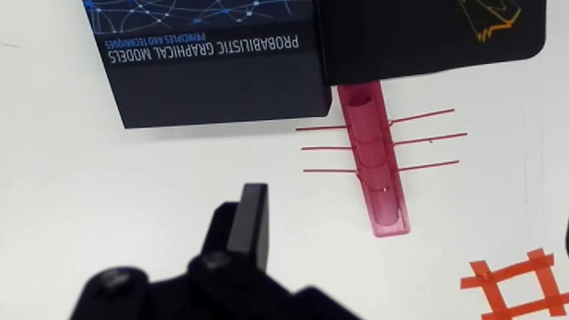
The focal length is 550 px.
camera to point (422, 130) longer than camera to point (351, 280)? Reply YES or NO.
Answer:
NO.
From where the camera is, is point (421, 32) the more distant one compared to point (15, 307)? Reply YES or NO.
Answer:
NO.
Distance of point (371, 101) from the lens, in cm? Use a full sentence.
Answer:
Point (371, 101) sits 55.5 centimeters from the camera.
Between point (421, 32) and point (351, 280), what's the distance, in cm? Use a full sentence.
Answer:
The straight-line distance between point (421, 32) and point (351, 280) is 33.3 centimeters.
How far is point (15, 307) located from point (371, 101), in cm? Use a full sentence.
Answer:
The segment joining point (15, 307) and point (371, 101) has a length of 60.9 centimeters.
Does point (449, 10) or point (101, 239) sit farther from the camera? Use a full sentence.
Answer:
For point (449, 10) versus point (101, 239), the deeper object is point (101, 239).
